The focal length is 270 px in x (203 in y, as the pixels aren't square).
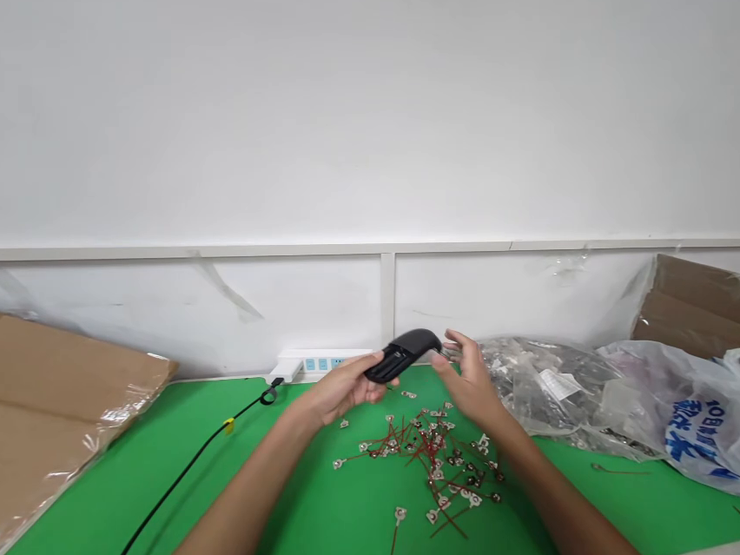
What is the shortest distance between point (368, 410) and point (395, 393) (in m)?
0.060

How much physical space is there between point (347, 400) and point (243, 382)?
27.0 centimetres

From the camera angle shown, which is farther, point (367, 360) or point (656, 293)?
point (656, 293)

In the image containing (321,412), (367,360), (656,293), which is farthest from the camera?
(656,293)

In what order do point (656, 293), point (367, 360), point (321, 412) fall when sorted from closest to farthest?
point (321, 412) → point (367, 360) → point (656, 293)

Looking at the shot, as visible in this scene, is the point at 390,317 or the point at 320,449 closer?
the point at 320,449

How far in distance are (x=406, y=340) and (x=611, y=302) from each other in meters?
0.545

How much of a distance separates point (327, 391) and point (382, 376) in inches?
2.79

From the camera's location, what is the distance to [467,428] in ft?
1.324

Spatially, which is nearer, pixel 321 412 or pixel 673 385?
pixel 321 412

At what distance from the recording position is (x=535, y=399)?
0.398 meters

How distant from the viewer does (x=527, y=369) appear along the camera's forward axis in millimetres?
442

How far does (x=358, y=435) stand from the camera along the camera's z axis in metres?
0.410

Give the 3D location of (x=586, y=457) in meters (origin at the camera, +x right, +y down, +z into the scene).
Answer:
(0.303, 0.334, 0.334)

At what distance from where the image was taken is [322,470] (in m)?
0.362

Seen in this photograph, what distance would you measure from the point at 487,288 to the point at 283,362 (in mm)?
443

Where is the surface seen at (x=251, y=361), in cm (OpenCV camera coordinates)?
(-23.6, 22.9, 59.5)

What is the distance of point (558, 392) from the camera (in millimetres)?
400

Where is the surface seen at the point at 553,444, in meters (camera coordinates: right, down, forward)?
(0.269, 0.324, 0.357)

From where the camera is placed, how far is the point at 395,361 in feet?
1.286

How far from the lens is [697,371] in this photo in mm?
348

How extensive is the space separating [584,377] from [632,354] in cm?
16.3

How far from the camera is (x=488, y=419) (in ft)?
1.013
